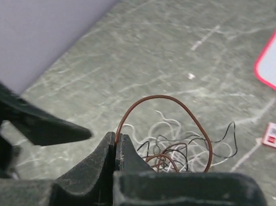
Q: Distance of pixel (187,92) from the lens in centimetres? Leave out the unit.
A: 49.1
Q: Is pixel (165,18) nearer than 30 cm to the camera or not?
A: Nope.
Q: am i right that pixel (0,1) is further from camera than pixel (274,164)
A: Yep.
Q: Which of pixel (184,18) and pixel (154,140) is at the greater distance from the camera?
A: pixel (184,18)
